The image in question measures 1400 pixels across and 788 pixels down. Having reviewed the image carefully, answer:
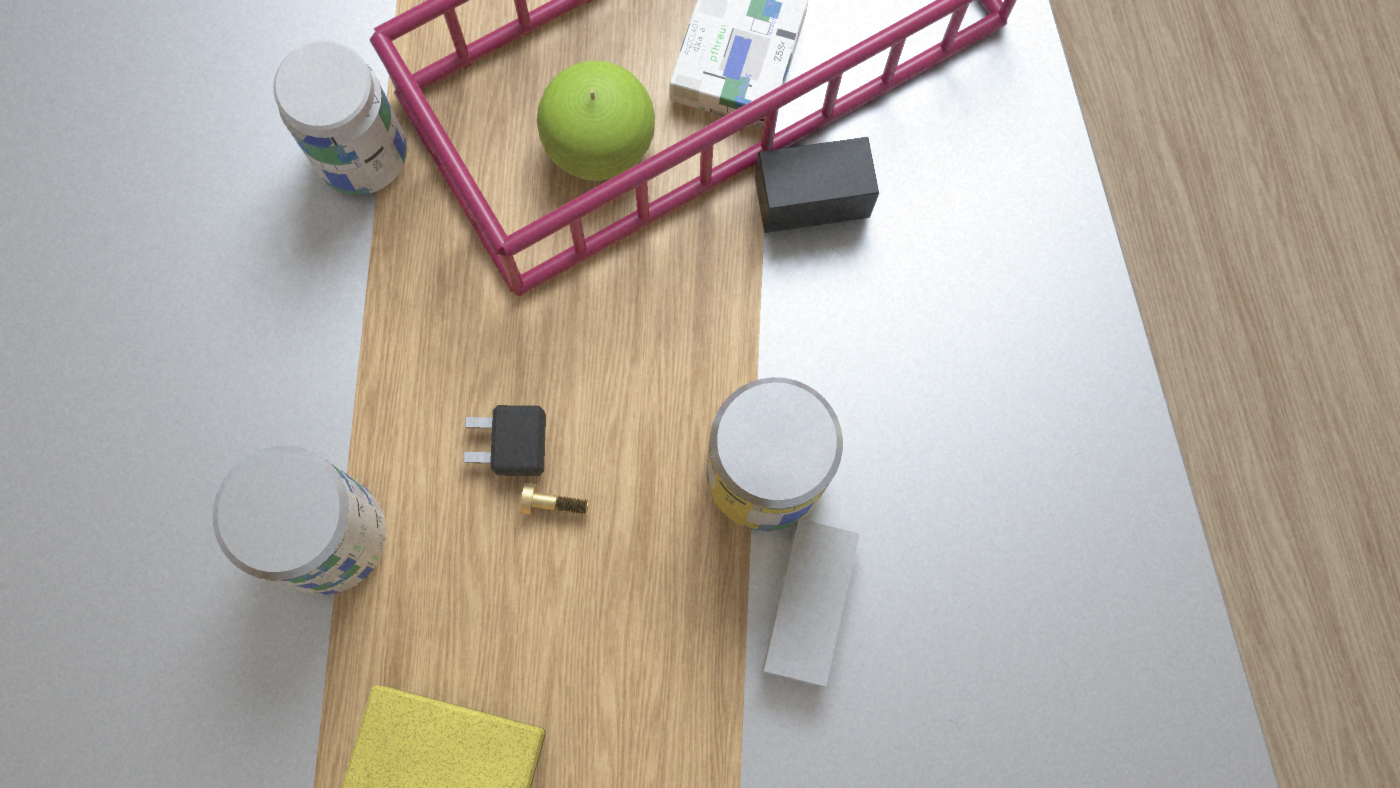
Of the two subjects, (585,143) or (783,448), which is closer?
(783,448)

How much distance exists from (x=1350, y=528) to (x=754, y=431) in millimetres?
1340

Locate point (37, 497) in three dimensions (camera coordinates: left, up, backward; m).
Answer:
(0.411, -0.064, -0.881)

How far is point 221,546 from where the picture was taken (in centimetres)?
77.0

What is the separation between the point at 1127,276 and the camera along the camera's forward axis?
3.027 ft

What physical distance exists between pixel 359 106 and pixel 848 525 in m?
0.387

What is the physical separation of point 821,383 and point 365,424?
0.949ft

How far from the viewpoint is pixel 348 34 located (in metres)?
0.951

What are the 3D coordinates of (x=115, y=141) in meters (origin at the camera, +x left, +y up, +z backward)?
(0.384, 0.166, -0.933)

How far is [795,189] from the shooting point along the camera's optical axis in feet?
2.897

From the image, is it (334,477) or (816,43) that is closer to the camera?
(334,477)

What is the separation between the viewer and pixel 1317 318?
6.234 ft

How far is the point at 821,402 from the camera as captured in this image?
0.789 meters

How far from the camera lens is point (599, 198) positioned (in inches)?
32.90

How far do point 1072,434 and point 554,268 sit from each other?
0.345 metres

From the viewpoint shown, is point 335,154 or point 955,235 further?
point 955,235

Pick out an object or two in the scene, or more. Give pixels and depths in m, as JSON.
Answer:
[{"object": "bolt", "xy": [549, 501], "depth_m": 0.871}, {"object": "plug", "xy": [512, 440], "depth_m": 0.872}]

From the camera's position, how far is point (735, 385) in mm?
903
